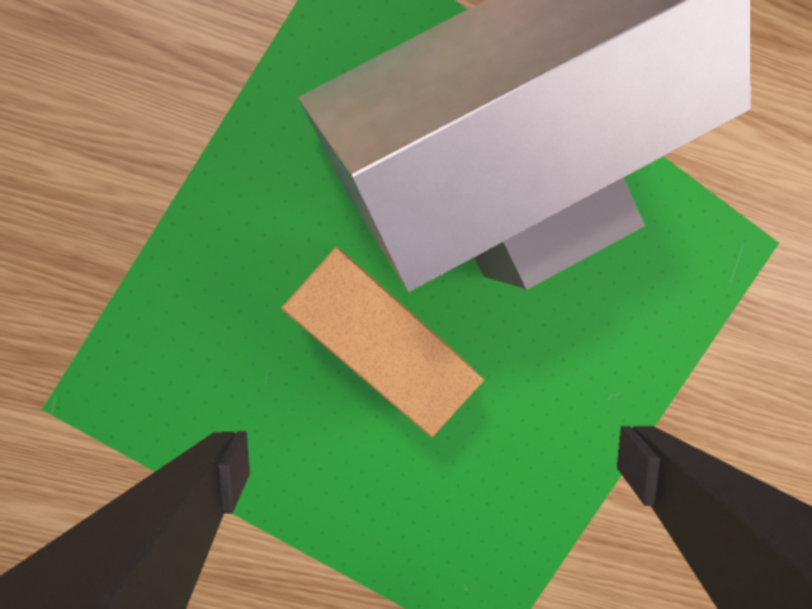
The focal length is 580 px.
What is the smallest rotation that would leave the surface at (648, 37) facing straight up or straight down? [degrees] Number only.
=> 28
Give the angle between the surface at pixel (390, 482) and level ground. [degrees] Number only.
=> 0
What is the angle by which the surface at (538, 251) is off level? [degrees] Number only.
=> 0
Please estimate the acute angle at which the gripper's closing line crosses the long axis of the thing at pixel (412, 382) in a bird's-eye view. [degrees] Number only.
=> 43
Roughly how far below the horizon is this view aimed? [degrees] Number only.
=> 81
